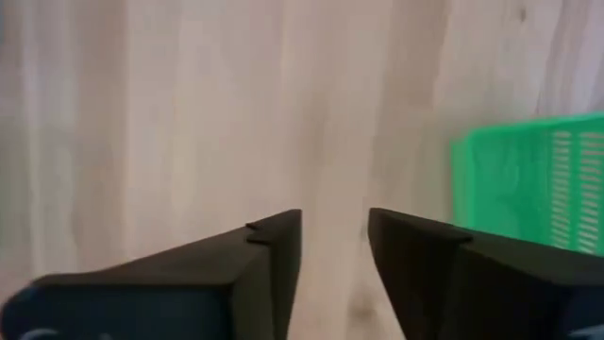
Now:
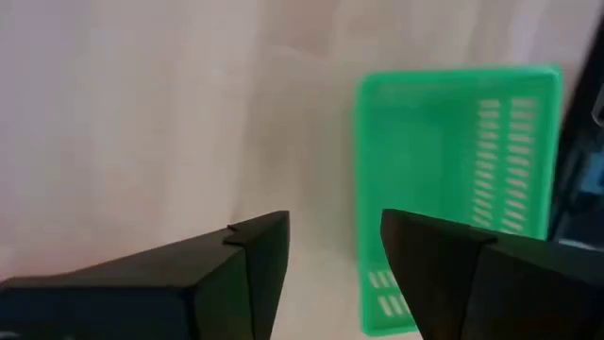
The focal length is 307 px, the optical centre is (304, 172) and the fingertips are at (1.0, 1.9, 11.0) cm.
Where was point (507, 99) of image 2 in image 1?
[576, 134]
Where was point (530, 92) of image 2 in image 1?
[595, 128]
